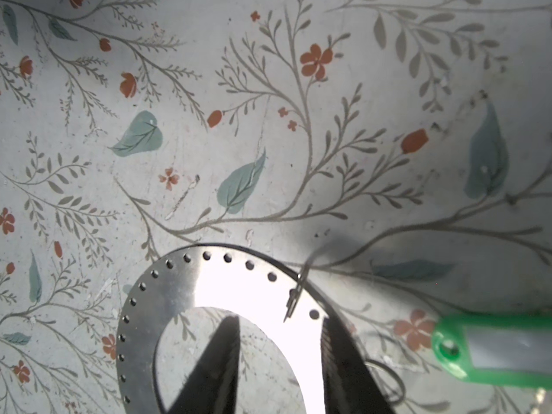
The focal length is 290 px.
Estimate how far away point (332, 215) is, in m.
0.12
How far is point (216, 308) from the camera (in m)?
0.14
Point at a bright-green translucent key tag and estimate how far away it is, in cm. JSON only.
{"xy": [519, 357], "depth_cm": 9.8}
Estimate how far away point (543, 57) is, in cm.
9.4
